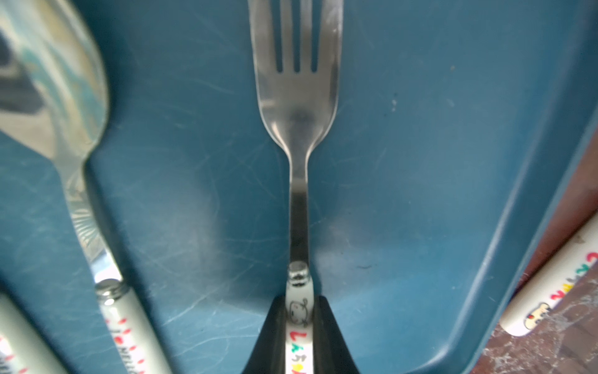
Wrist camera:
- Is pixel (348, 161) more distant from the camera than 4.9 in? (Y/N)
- N
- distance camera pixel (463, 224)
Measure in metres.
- ~0.095 m
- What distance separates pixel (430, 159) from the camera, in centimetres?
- ~8.0 cm
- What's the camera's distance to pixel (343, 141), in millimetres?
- ~72 mm
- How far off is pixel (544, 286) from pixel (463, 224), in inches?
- ~3.0 in
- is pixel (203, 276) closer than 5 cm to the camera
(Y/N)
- N
